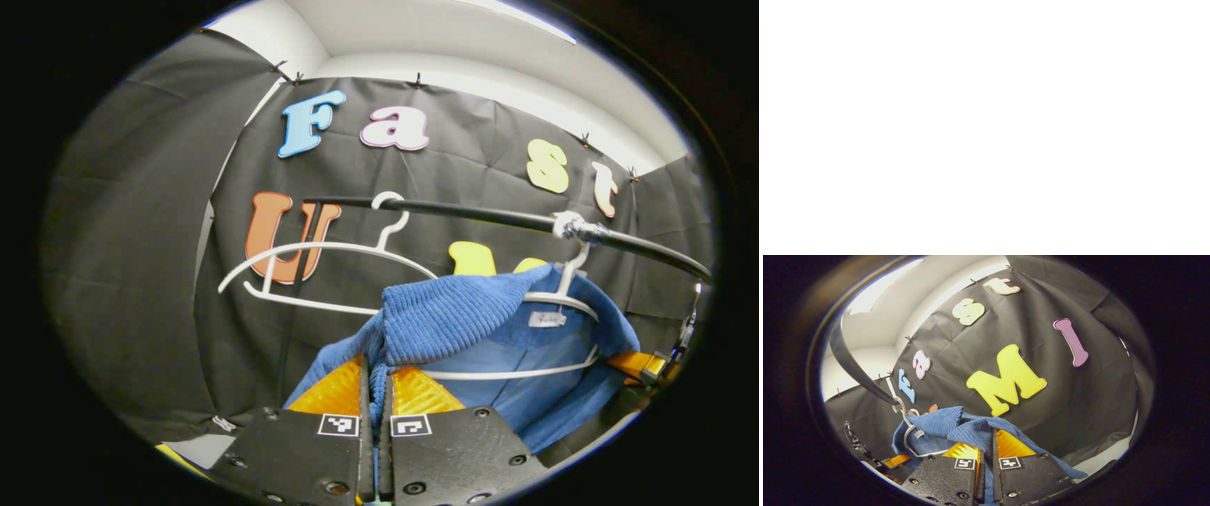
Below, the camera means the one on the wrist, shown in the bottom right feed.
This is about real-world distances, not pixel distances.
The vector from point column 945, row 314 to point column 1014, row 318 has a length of 19.9 inches.
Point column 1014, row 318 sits 18.8 inches from the camera.
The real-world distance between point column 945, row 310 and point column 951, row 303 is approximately 3.4 inches.
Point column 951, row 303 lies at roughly 23.4 inches from the camera.
